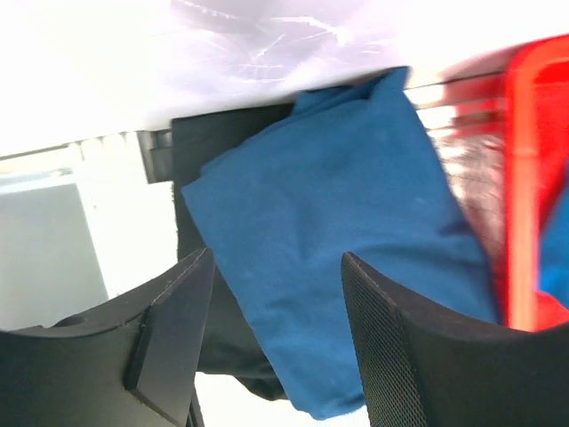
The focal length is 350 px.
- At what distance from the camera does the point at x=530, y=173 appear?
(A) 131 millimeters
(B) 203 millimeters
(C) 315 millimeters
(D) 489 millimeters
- B
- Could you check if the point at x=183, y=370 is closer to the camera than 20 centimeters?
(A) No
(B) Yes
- B
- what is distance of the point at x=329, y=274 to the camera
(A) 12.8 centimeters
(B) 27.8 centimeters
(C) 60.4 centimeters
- B
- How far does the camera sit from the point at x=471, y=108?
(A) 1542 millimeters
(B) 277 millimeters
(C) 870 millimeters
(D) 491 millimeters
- B
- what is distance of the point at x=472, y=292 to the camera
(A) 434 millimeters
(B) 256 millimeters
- B
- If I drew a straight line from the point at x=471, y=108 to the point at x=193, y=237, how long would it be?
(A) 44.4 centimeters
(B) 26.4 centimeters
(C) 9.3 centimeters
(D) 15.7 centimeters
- B
